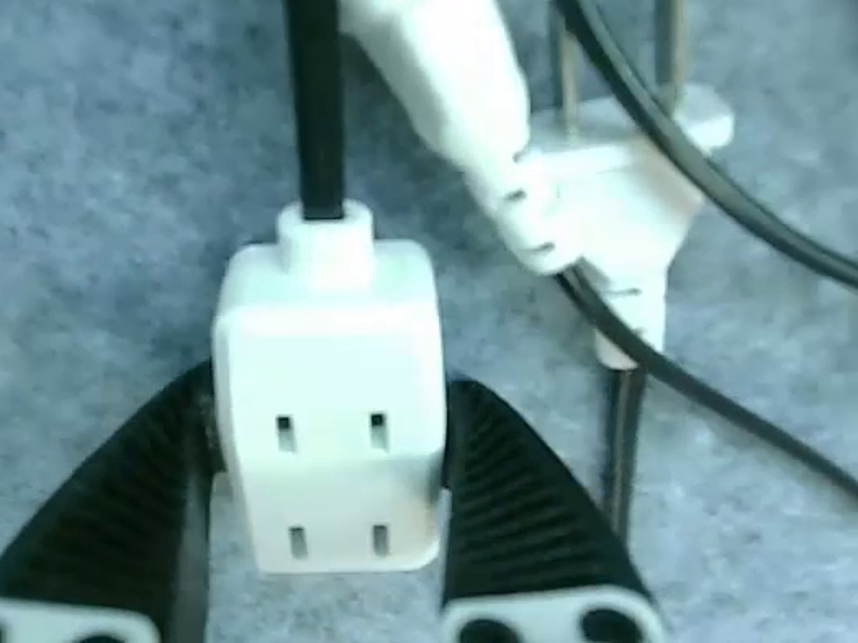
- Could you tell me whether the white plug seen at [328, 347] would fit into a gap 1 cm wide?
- No
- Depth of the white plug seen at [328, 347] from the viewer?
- Roughly 9.1 cm from the viewpoint.
